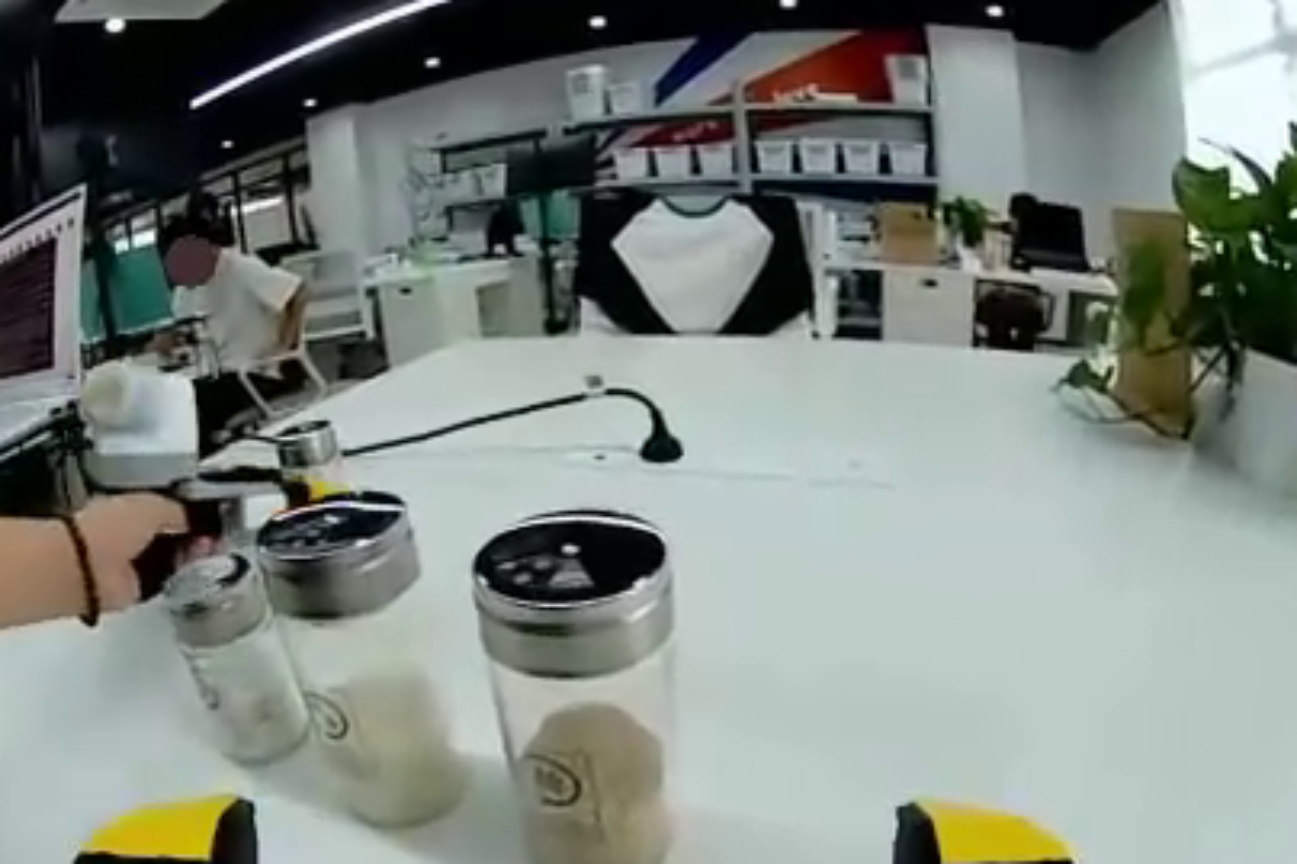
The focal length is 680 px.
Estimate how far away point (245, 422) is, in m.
2.21
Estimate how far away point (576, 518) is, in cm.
19.4
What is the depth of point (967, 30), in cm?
332.0
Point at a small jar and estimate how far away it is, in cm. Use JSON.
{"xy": [569, 586], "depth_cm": 16.4}
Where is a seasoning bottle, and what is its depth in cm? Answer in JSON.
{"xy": [213, 602], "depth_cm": 24.0}
